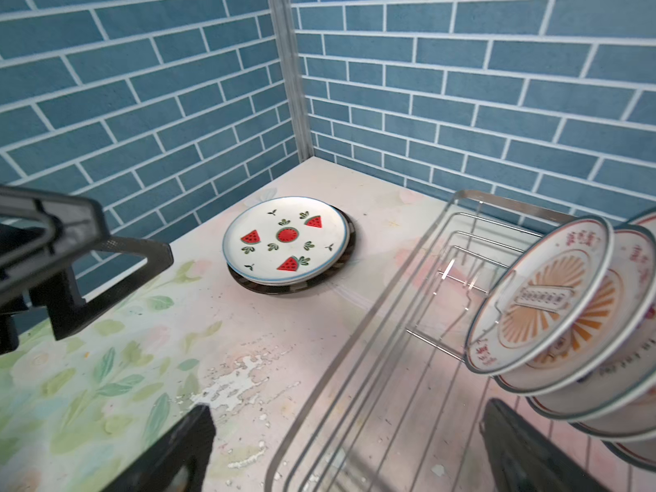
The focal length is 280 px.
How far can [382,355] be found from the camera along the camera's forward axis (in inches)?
13.81

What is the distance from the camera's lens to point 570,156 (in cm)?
40.7

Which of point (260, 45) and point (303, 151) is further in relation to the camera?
point (303, 151)

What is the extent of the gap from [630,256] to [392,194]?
0.423 meters

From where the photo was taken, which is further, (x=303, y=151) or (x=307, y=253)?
(x=303, y=151)

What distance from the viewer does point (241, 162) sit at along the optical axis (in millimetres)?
693

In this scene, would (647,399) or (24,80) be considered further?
(24,80)

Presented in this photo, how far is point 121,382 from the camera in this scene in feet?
1.230

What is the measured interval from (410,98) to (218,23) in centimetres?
39.0

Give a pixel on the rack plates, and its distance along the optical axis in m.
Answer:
[540, 298], 0.247 m

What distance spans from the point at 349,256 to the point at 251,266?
159mm

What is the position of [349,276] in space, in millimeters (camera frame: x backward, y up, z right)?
(-454, -49, 37)

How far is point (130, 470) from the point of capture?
67 millimetres

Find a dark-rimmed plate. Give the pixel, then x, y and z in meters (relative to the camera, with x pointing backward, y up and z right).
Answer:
(345,251), at (-0.460, -0.011, 0.032)

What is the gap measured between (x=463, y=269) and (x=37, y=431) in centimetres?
60.2

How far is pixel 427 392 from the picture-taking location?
311 mm

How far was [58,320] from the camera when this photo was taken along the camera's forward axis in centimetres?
15.5

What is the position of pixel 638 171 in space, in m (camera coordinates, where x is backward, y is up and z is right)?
(-0.362, 0.097, 0.431)

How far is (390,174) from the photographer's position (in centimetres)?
66.8
